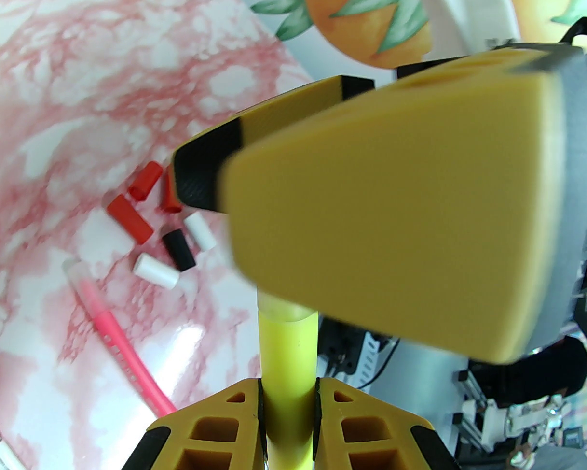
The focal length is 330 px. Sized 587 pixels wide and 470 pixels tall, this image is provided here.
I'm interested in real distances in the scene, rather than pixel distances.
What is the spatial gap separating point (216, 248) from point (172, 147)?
9.6cm

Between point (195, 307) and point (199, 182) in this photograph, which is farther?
point (195, 307)

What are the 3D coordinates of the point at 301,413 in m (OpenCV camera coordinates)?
(0.002, 0.048, 0.078)

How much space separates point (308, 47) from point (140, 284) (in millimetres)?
469

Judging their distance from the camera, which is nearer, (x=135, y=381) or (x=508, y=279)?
(x=508, y=279)

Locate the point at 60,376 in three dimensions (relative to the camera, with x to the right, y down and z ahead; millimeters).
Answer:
(-147, 90, 148)

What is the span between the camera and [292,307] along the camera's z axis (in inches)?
2.77

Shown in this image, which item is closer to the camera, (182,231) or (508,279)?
(508,279)

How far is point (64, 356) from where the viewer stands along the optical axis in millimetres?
155

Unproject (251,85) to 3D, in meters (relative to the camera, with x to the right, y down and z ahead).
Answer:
(-0.051, -0.183, 0.368)

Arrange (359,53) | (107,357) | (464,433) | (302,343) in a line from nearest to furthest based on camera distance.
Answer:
(302,343) → (107,357) → (359,53) → (464,433)

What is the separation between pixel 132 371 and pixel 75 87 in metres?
0.22

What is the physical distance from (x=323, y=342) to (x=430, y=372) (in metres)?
0.33

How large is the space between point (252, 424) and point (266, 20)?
1.893 feet

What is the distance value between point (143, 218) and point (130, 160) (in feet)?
0.18

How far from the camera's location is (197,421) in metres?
0.07

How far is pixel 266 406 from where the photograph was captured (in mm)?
79

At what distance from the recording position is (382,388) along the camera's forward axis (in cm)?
39.7

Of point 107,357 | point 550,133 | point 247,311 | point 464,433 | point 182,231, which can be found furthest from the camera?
point 464,433

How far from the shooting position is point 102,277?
192 mm

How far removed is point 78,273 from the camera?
0.17 metres

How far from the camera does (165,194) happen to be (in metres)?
0.24

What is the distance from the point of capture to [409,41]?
0.43 meters
